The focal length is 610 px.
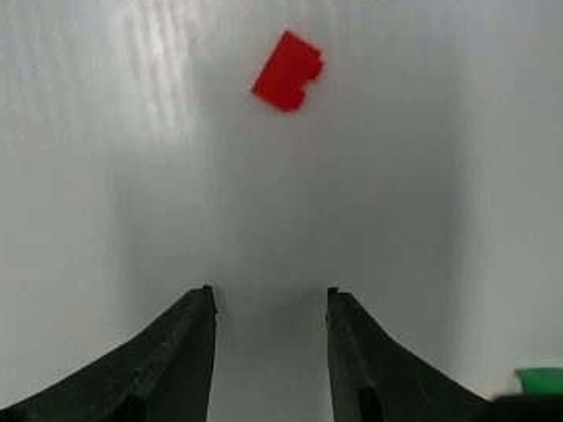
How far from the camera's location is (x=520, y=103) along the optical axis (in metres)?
0.15

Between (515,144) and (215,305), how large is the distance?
0.08 metres

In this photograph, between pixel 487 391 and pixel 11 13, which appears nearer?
pixel 11 13

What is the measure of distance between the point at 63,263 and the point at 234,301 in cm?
4.2

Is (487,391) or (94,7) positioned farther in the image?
(487,391)

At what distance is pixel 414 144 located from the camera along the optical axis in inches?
5.79

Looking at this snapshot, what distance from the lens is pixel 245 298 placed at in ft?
0.50

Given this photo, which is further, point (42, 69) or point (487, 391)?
point (487, 391)

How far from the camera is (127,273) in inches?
5.88

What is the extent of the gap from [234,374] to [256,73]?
75 mm

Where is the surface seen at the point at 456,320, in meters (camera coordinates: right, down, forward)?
(0.045, 0.028, 0.156)

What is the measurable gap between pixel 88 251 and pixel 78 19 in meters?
0.05

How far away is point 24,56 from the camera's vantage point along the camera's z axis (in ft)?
0.46

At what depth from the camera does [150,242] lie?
148 mm

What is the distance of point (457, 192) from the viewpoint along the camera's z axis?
0.15 m

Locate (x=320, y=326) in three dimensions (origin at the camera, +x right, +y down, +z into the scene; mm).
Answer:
(10, 29, 155)

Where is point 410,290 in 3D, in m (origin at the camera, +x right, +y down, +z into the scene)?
(0.033, 0.020, 0.154)

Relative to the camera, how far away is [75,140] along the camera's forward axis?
0.468ft

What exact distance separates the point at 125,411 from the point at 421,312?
9.5 cm

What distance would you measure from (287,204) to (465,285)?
0.166ft

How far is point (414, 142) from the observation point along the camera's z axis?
147mm
